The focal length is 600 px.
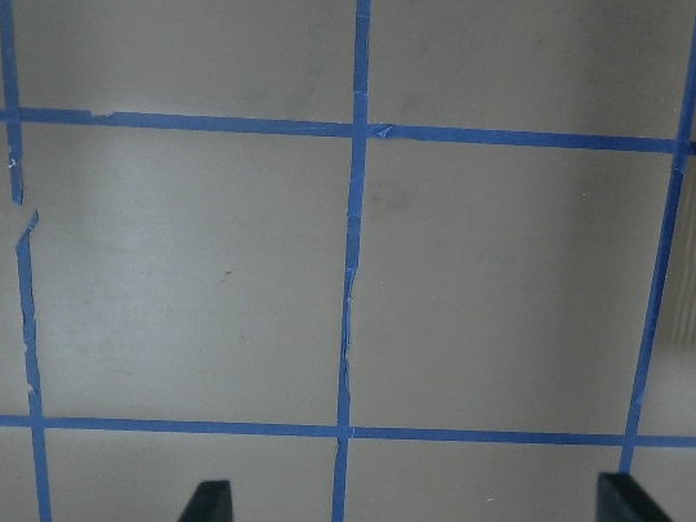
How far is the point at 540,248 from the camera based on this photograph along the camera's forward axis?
1.478 ft

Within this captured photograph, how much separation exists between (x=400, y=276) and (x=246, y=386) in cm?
15.1

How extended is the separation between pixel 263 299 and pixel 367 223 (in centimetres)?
10.0

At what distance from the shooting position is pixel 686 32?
1.360 feet

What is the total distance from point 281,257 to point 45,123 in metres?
0.192

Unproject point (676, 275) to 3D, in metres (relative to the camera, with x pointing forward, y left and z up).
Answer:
(0.454, -0.256, -0.011)

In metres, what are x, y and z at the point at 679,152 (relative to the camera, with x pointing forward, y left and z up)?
(0.433, -0.246, 0.080)

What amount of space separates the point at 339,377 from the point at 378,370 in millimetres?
31

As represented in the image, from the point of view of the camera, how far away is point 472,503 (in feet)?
1.645

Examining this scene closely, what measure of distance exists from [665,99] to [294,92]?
0.269 metres

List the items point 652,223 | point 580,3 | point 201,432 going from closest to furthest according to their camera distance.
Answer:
1. point 580,3
2. point 652,223
3. point 201,432

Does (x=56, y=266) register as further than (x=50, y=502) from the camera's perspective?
No

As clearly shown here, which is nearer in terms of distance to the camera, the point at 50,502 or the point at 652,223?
the point at 652,223

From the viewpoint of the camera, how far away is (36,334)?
47.1cm

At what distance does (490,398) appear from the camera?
48.0cm

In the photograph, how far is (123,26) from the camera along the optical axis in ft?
1.373

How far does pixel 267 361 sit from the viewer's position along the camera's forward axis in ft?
1.555

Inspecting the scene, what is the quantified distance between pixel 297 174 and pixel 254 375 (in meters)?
0.163

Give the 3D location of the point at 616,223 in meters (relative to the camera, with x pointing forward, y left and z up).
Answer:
(0.446, -0.204, 0.028)

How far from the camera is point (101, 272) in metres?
0.459

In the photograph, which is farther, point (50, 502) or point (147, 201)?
point (50, 502)

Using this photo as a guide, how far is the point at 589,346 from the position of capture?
46.8 cm

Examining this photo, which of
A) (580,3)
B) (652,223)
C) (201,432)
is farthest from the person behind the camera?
(201,432)
